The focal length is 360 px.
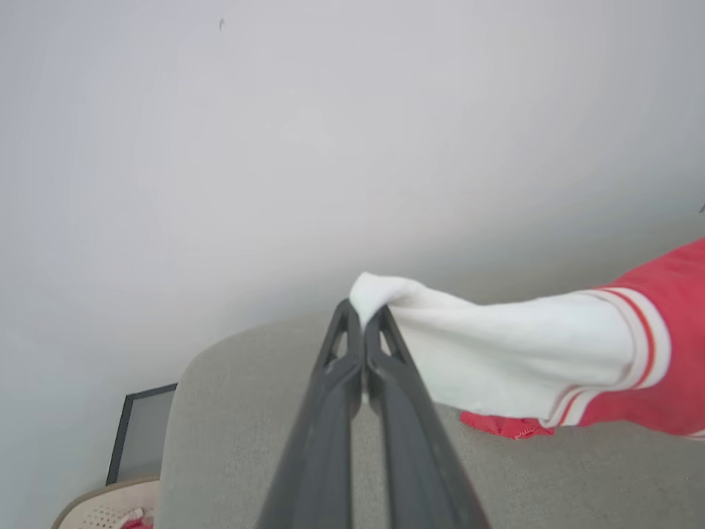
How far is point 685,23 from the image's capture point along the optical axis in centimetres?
38.3

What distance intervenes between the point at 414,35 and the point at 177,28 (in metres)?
0.236

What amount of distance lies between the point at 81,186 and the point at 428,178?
0.452 metres

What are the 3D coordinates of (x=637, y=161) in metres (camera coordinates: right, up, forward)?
(0.444, 0.161, 0.534)

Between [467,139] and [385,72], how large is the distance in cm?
14.7

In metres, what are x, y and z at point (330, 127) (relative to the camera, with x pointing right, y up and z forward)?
(-0.028, 0.167, 0.435)

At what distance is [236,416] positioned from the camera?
435 mm

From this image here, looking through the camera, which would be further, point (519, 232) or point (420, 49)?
point (519, 232)

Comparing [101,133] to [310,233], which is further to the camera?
[310,233]

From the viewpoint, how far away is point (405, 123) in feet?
1.449

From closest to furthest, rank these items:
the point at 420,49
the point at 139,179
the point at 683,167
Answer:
the point at 420,49, the point at 139,179, the point at 683,167

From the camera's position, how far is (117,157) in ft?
1.402

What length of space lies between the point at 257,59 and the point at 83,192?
0.286m

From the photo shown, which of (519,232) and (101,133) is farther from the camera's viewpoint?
(519,232)

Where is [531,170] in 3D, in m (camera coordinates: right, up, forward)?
(0.265, 0.139, 0.522)

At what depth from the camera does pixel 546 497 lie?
0.329 m

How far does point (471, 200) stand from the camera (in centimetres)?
55.2

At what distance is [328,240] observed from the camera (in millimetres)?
577

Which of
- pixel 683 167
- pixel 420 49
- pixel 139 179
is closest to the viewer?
pixel 420 49

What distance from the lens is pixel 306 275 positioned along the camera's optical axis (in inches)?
24.88

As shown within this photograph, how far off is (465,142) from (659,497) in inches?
16.93

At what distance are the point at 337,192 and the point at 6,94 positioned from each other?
375 millimetres

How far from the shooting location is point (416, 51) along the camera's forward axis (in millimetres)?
378
